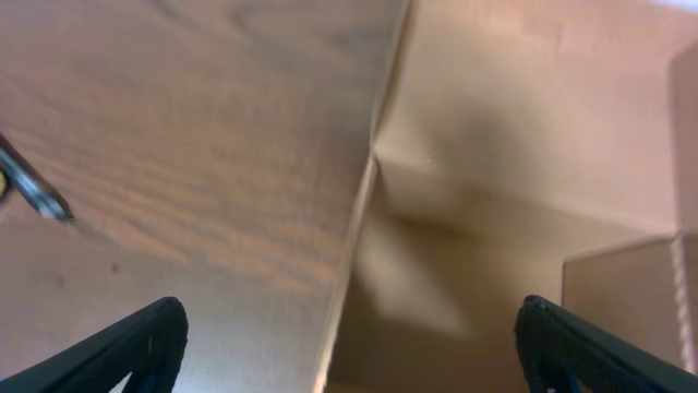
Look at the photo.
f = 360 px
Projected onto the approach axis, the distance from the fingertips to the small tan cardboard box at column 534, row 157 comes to 5 inches.
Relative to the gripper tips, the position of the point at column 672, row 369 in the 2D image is lower.
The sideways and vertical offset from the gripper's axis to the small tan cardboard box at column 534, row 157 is 5 inches right and 0 inches up.
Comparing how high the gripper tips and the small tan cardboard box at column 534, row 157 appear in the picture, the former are lower.
